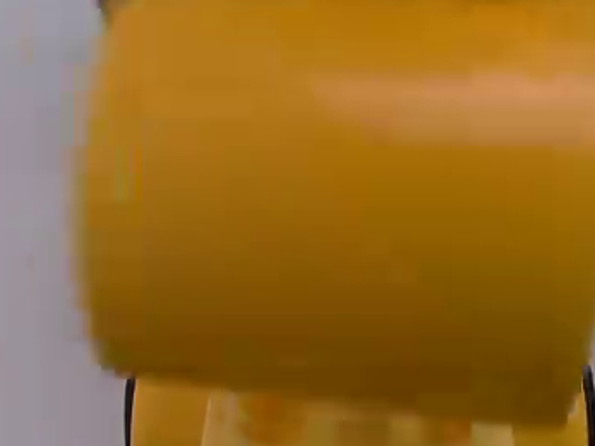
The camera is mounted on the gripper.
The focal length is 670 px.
Relative to the camera, point <165, 189> sits at a depth of 45 millimeters.
The camera sees point <417, 40> at a depth of 44 millimeters.
Comparing point <28, 4> and point <201, 421>, the smaller distance from the camera belongs to point <201, 421>.
The camera sees point <571, 362> at a depth of 45 millimeters.
The camera sees point <372, 330> at a depth of 46 millimeters.
The distance of point <372, 330> from point <417, 40> is about 20 millimeters.
Point <28, 4> and point <571, 362> are 208 millimeters apart.
Relative to the camera, point <163, 14> sits at a depth of 47 millimeters.
